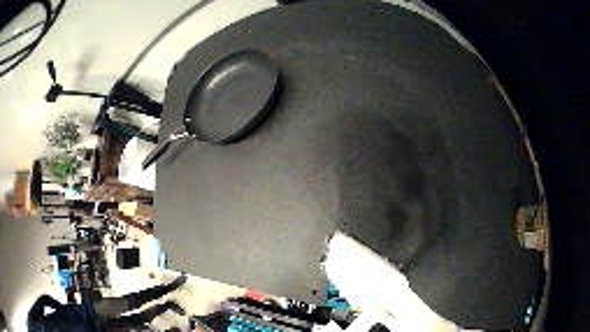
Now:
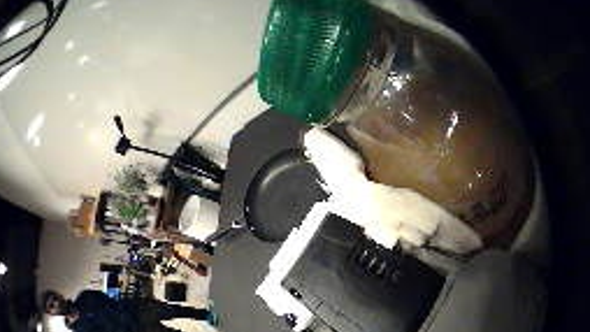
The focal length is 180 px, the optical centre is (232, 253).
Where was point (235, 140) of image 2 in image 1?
[176, 69]
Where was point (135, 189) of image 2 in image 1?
[68, 142]
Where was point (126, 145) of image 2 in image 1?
[57, 91]
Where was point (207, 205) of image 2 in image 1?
[147, 147]
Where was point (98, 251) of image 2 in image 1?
[42, 232]
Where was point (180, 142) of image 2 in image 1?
[114, 80]
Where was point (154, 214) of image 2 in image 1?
[90, 167]
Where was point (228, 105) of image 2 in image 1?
[169, 33]
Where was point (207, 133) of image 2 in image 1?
[144, 68]
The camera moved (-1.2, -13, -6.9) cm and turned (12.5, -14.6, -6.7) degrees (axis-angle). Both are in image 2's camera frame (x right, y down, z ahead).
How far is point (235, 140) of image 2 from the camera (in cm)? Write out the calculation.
In image 1: (176, 69)
Lens distortion: too large to triangulate
Depth ~ 77.4 cm
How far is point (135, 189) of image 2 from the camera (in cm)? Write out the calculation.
In image 1: (68, 142)
Lens distortion: too large to triangulate
Depth ~ 117.3 cm
